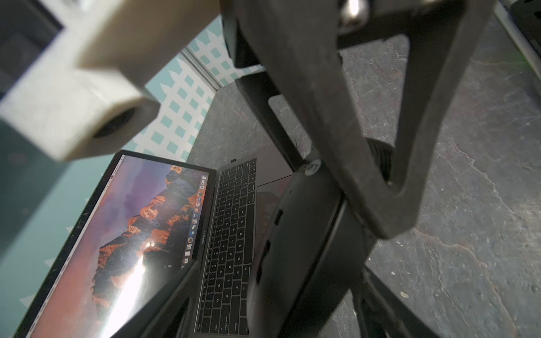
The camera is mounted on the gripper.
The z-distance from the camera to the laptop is 37.1 cm.
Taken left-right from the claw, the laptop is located 20.3 cm to the left.
